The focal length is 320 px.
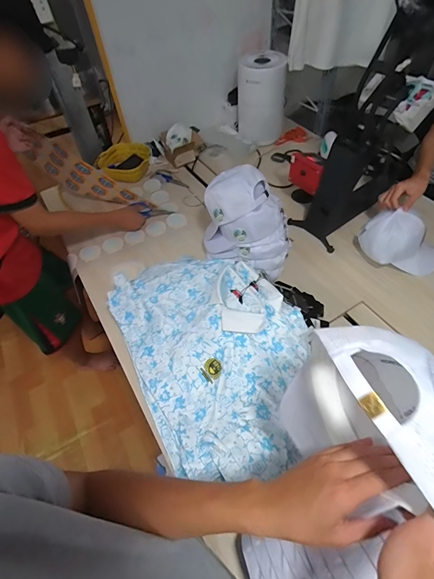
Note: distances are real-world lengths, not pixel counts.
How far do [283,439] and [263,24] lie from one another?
1612 millimetres

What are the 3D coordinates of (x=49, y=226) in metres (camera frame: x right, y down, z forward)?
(-0.455, -0.172, 0.871)

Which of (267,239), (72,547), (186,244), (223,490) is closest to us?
(72,547)

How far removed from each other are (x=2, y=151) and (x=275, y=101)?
1.053m

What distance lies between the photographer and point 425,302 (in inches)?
36.70

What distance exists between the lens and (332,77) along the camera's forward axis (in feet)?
4.186

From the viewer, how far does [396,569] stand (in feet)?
0.866

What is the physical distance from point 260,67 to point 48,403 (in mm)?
1721

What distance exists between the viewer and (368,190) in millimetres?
1106

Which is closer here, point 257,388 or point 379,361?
point 379,361

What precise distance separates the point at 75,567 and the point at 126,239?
3.169 ft

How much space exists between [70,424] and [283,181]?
1.451 m

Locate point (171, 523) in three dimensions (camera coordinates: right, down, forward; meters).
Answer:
(-0.052, 0.265, 0.363)

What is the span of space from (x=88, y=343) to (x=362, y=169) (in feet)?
4.631

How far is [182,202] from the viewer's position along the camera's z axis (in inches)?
47.84

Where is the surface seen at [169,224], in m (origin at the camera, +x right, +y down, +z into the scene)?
(-0.170, -0.234, 1.160)

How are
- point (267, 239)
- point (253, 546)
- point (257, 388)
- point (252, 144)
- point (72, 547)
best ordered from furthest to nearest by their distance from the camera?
point (252, 144)
point (267, 239)
point (257, 388)
point (253, 546)
point (72, 547)

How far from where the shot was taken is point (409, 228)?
0.872 m

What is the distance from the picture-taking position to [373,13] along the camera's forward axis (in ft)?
3.619

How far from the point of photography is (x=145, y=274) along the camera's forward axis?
2.973ft

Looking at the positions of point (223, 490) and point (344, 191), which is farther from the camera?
point (344, 191)

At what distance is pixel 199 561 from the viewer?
385 millimetres

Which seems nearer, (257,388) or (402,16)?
(257,388)
